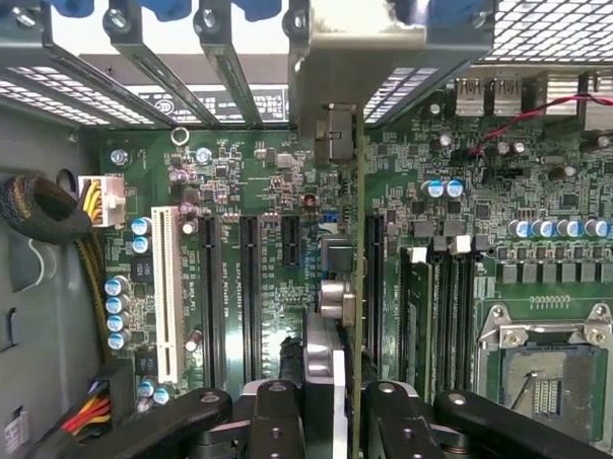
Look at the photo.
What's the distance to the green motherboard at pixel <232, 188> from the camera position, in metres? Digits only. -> 0.200
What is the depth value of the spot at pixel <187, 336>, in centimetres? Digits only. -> 20.2
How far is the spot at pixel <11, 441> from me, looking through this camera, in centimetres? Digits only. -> 14.3
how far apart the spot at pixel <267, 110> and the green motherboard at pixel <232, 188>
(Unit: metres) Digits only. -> 0.048
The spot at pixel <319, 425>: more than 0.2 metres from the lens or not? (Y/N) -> N
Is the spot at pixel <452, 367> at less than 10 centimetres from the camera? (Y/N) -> N
